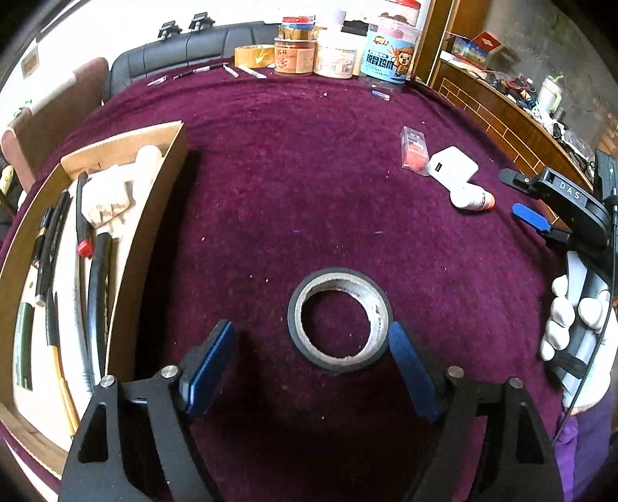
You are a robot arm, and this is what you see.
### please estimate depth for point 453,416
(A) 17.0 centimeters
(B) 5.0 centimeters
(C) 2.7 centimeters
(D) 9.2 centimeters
(B) 5.0 centimeters

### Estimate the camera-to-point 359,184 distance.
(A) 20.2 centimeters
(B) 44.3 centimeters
(A) 20.2 centimeters

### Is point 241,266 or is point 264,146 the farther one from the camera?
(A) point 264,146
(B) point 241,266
(A) point 264,146

